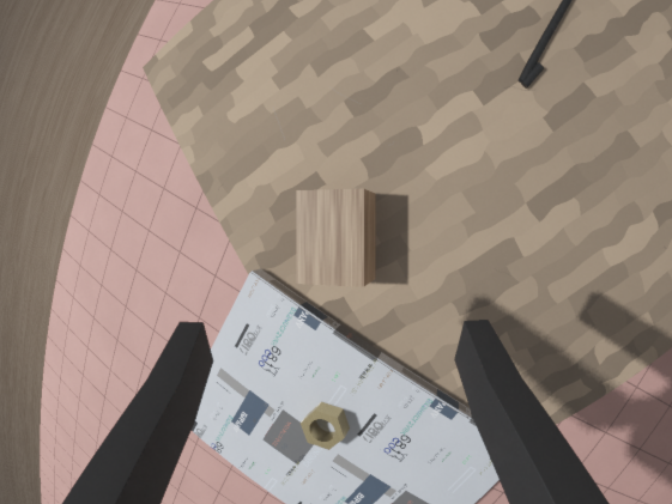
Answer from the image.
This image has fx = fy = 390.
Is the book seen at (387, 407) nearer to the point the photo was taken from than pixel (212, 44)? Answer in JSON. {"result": true}
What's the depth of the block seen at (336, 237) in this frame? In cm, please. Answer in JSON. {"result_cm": 21.2}
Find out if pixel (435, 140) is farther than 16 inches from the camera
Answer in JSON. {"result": false}
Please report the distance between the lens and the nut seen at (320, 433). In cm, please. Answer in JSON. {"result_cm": 23.7}
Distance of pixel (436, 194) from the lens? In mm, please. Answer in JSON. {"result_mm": 226}
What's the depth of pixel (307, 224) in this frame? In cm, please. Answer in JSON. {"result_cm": 21.6}
